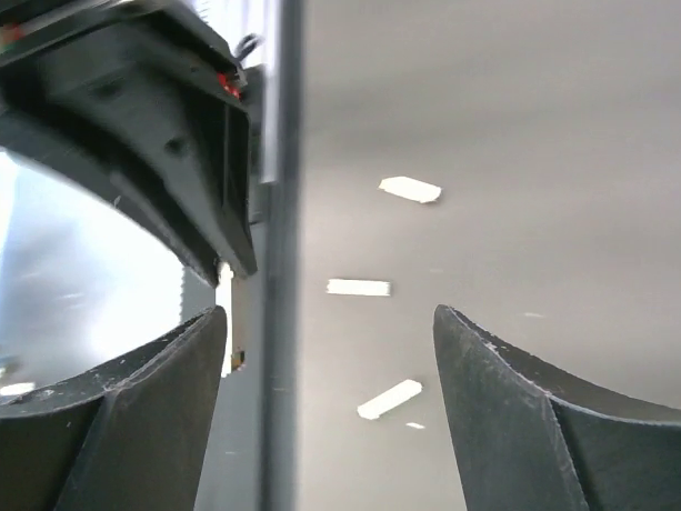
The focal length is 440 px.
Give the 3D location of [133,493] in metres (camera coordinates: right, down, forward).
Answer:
(-0.039, 0.045, 0.081)

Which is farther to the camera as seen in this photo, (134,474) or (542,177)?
(542,177)

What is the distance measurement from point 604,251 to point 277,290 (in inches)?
12.45

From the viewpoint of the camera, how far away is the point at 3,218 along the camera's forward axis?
2.132 feet

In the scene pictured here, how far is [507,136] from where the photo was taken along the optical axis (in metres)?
0.416

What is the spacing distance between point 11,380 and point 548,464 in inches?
27.68

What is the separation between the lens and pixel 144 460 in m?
0.085

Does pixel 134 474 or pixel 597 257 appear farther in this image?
pixel 597 257

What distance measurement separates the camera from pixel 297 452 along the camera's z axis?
429mm

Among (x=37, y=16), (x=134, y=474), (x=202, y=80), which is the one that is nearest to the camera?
(x=134, y=474)

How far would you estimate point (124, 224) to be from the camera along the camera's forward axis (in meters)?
0.566

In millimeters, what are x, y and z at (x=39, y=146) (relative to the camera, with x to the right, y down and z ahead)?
(-97, -35, 139)

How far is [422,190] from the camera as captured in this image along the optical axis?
428 mm

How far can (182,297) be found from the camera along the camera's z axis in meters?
0.508

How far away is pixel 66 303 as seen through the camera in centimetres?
57.3

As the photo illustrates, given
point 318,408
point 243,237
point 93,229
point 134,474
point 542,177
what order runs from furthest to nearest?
point 93,229, point 318,408, point 542,177, point 243,237, point 134,474

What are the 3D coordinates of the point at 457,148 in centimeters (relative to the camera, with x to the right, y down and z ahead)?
(11.6, -10.6, 43.1)

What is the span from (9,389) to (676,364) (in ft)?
2.418

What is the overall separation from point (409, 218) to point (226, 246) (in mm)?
271

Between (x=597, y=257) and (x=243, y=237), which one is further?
(x=597, y=257)

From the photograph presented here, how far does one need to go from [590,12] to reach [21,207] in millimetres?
768

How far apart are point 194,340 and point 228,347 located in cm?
9.4

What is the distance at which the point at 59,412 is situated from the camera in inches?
2.55
